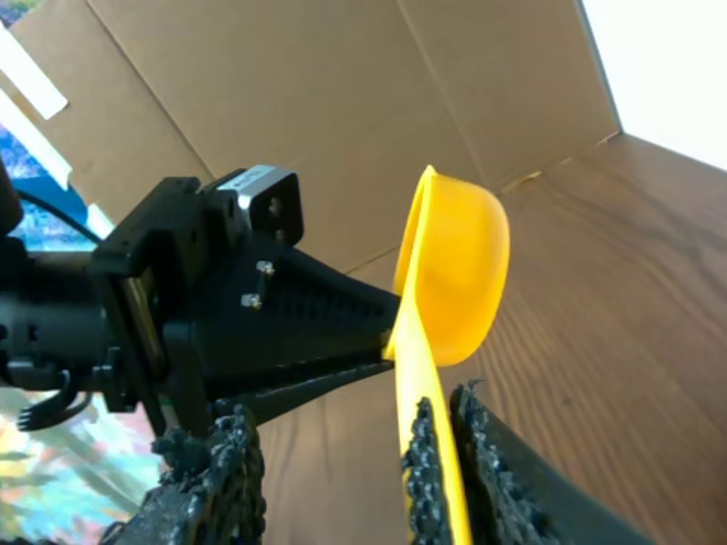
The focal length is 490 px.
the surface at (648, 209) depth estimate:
60.0 cm
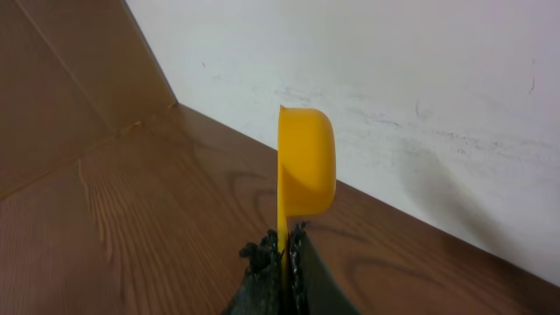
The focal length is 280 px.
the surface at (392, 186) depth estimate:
37.3 cm
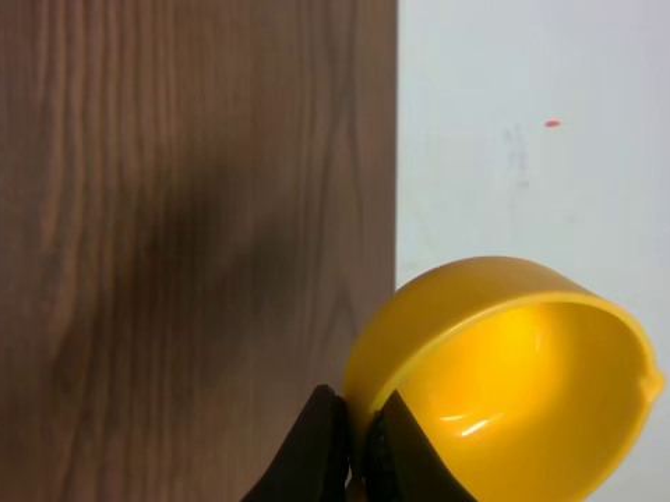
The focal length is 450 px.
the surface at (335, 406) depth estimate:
8.3 cm
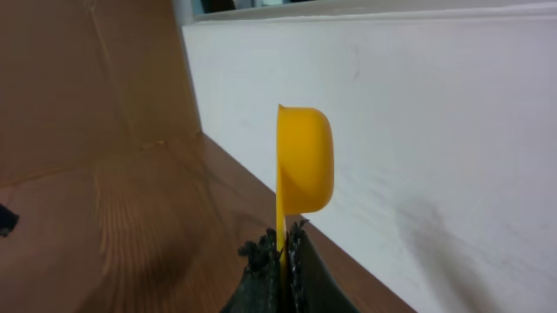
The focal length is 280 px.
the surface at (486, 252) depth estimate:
26.8 cm
